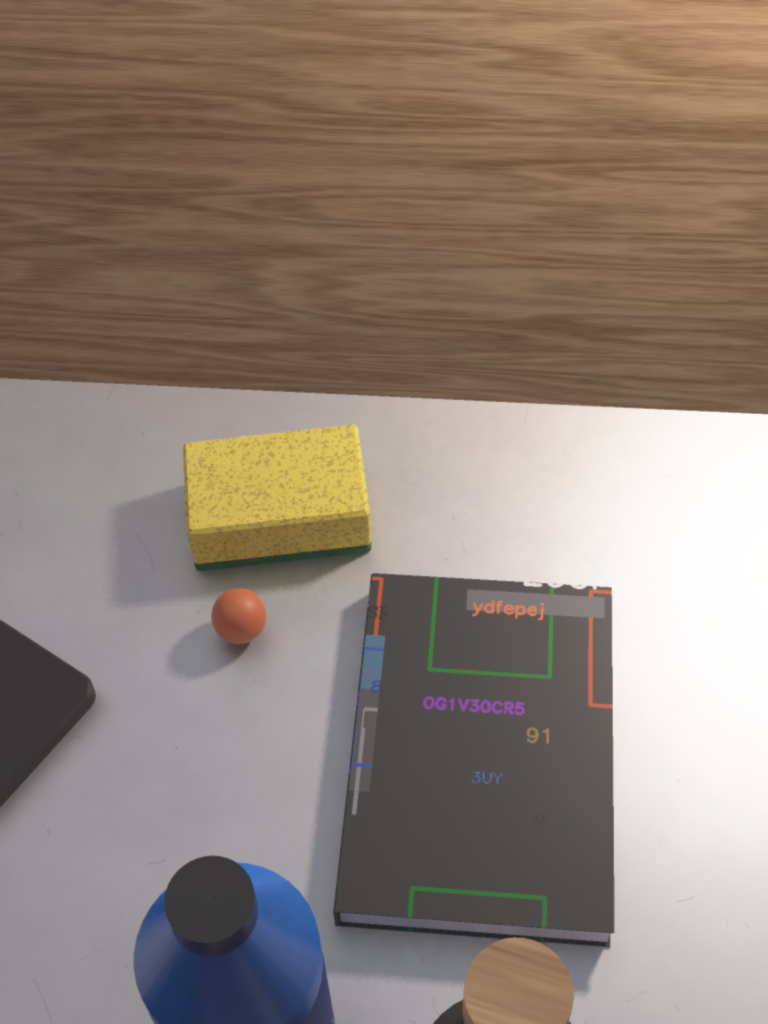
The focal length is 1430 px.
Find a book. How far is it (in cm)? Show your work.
Location: (482, 762)
Edges: (472, 936), (500, 580)
Span in the image = sqrt((500 - 472)**2 + (936 - 580)**2) = 357 px
Physical span ~ 17.8 cm
Distance = focal length * physical span / span in the image = 1430 * 17.8 / 357 = 71.3 cm
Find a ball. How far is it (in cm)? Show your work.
Location: (238, 616)
Edges: (219, 635), (258, 596)
Span in the image = sqrt((258 - 219)**2 + (635 - 596)**2) = 55 px
Physical span ~ 2.7 cm
Distance = focal length * physical span / span in the image = 1430 * 2.7 / 55 = 70.2 cm
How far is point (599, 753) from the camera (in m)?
0.665
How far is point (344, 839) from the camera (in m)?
0.644
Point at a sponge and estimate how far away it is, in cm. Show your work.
Location: (276, 498)
Edges: (185, 507), (365, 487)
Span in the image = sqrt((365 - 185)**2 + (507 - 487)**2) = 181 px
Physical span ~ 9.3 cm
Distance = focal length * physical span / span in the image = 1430 * 9.3 / 181 = 73.5 cm
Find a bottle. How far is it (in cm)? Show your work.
Location: (231, 949)
Edges: (136, 939), (319, 939)
Span in the image = 319 - 136 = 183 px
Physical span ~ 6.6 cm
Distance = focal length * physical span / span in the image = 1430 * 6.6 / 183 = 51.6 cm
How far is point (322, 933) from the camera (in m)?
0.637
